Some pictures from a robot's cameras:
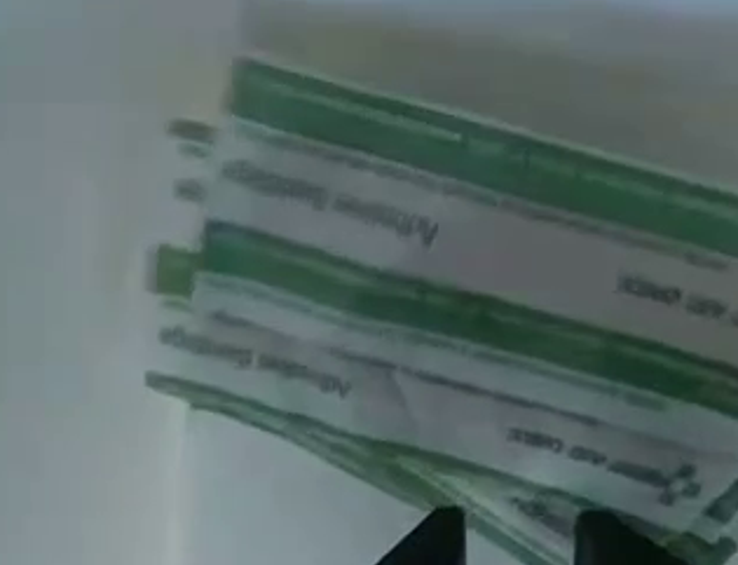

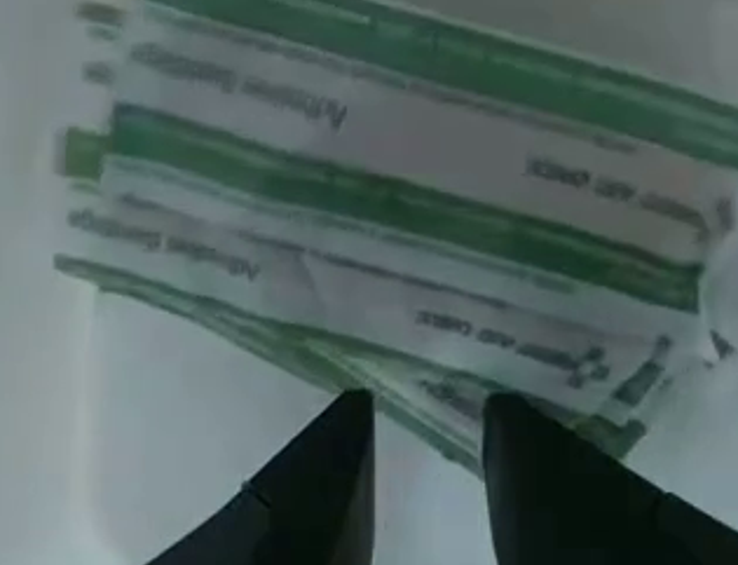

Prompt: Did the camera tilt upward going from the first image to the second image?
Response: no

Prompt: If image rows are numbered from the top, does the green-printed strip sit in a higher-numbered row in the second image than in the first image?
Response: no

